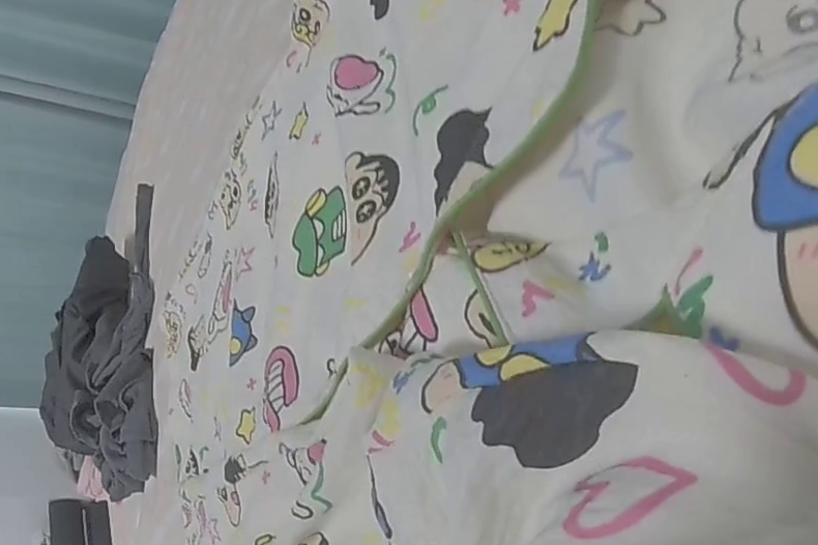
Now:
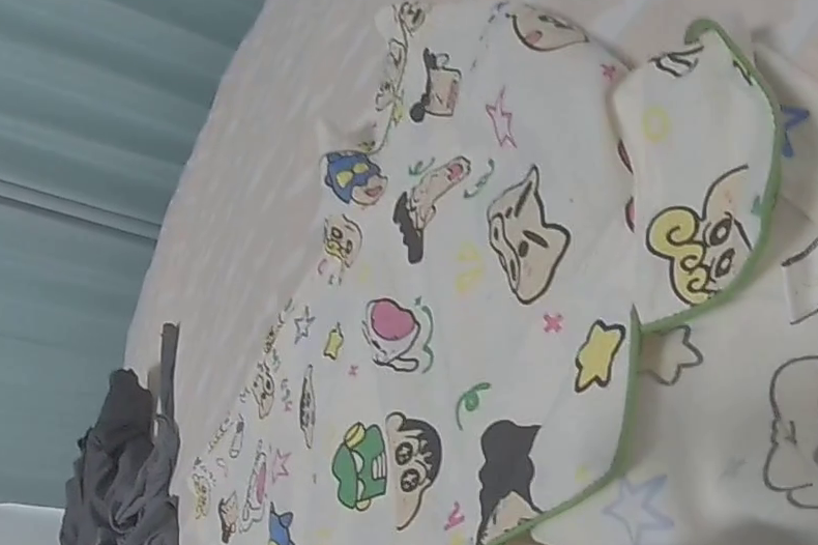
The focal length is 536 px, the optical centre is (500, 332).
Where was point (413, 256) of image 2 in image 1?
[379, 12]
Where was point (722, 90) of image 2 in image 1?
out of view
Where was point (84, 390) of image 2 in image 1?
[65, 268]
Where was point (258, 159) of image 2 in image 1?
out of view
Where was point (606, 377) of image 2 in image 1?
[564, 28]
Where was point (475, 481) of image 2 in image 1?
[431, 185]
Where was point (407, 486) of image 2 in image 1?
[363, 217]
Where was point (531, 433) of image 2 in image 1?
[488, 111]
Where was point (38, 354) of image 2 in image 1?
[20, 249]
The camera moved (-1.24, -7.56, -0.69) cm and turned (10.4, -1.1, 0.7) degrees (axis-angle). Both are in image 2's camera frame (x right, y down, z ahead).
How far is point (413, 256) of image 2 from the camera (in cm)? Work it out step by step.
Same point in image 1: (379, 12)
Lens distortion: too large to triangulate
Depth by eye ≈ 27.9 cm
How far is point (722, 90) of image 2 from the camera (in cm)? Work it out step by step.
Same point in image 1: out of view, so can't triangulate
Depth by eye ≈ 14.5 cm
